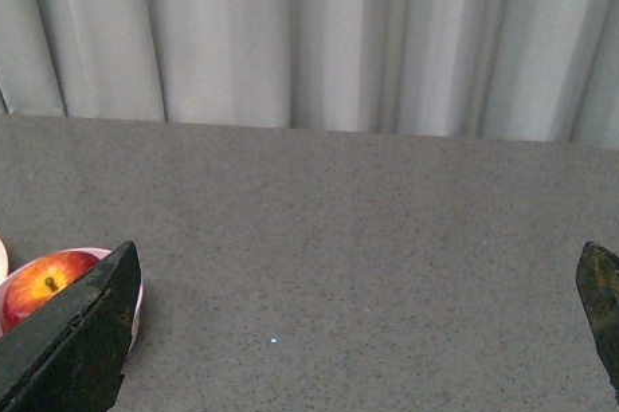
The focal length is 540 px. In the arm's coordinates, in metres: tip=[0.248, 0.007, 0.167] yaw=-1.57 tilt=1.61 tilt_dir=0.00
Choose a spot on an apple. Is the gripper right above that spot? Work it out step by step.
Apple: at (46, 283)
Where the gripper would land: below the picture
Error right in the picture ~ -0.199 m
Error up in the picture ~ 0.212 m
Picture right, in the arm's axes = (cos(yaw), sin(yaw)) = (cos(-1.57), sin(-1.57)) = (0.001, -1.000)
Picture up, in the arm's axes = (-sin(yaw), cos(yaw)) = (1.000, 0.001)
Move = error right * picture right + error up * picture up = -0.199 * (0.001, -1.000) + 0.212 * (1.000, 0.001) = (0.212, 0.199) m
New position = tip + move = (0.248, 0.007) + (0.212, 0.199) = (0.460, 0.206) m
Length of the move = sqrt(0.212**2 + 0.199**2) = 0.291 m
Lined up (within 0.02 m)? 0.291 >= 0.02, so no
